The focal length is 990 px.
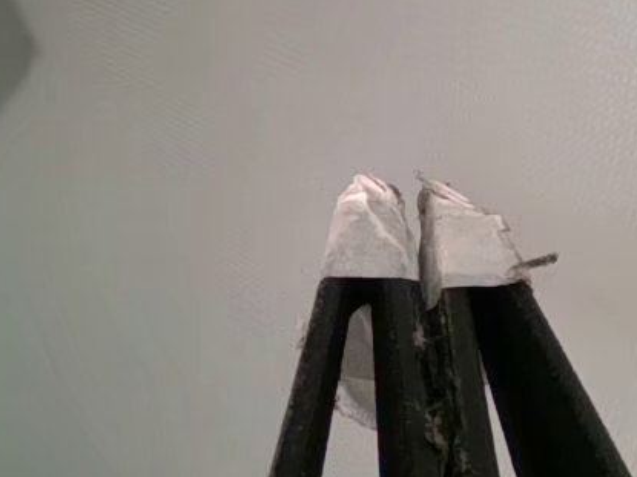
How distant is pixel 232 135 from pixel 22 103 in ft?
0.322

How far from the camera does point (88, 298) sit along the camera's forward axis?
34.8 centimetres

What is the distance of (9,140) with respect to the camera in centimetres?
34.5

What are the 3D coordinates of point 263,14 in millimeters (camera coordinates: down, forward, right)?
(-55, 249, -13)

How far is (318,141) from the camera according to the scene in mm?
251

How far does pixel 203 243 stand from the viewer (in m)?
0.296

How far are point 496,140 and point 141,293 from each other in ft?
0.492

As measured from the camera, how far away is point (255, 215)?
0.907ft

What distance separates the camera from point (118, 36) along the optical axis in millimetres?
289

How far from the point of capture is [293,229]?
269mm

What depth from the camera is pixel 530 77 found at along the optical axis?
20.6cm

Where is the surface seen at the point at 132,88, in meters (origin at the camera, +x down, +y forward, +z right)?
(-0.043, 0.292, -0.053)

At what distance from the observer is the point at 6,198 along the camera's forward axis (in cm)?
36.1

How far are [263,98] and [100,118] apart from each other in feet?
0.233

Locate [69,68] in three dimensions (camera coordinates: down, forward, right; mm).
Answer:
(-52, 308, -75)

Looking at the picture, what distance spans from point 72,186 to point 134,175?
3.3cm
